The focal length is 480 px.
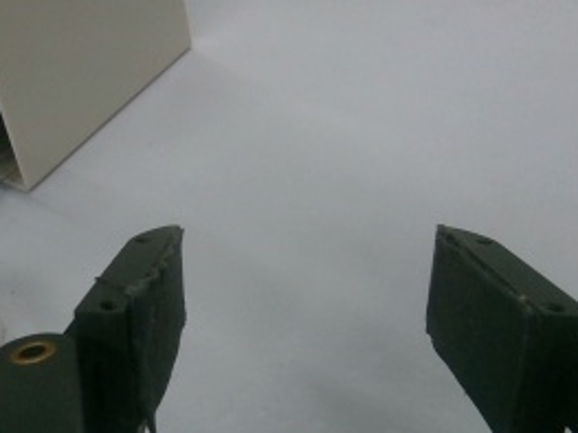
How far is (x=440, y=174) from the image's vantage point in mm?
196

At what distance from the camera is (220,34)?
0.271 metres

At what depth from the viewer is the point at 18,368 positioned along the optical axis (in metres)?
0.060

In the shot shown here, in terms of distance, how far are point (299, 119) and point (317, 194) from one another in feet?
0.154

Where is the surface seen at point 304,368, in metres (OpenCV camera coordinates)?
(0.005, 0.046, 0.145)

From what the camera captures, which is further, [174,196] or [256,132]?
[256,132]

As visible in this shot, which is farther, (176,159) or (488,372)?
(176,159)

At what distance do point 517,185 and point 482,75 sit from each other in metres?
0.074

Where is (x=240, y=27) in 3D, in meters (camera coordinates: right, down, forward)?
(-0.028, -0.109, 0.275)

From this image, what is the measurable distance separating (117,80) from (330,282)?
0.137m

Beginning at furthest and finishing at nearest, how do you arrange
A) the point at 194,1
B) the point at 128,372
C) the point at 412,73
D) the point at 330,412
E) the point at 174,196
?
the point at 194,1
the point at 412,73
the point at 174,196
the point at 330,412
the point at 128,372

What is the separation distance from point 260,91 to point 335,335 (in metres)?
0.132

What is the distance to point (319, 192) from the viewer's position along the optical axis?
0.191 m

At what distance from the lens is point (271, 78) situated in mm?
242

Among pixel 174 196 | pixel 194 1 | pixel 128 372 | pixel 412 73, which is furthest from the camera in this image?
pixel 194 1

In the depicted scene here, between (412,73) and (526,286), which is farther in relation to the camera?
(412,73)

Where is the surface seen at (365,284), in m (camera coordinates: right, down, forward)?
(0.026, 0.023, 0.163)

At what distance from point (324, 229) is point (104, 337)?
11.9cm

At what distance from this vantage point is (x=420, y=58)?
25.0 cm

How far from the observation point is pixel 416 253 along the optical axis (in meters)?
0.171

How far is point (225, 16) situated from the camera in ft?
0.929

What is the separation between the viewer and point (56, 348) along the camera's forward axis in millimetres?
64

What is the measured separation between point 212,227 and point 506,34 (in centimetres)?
19.6
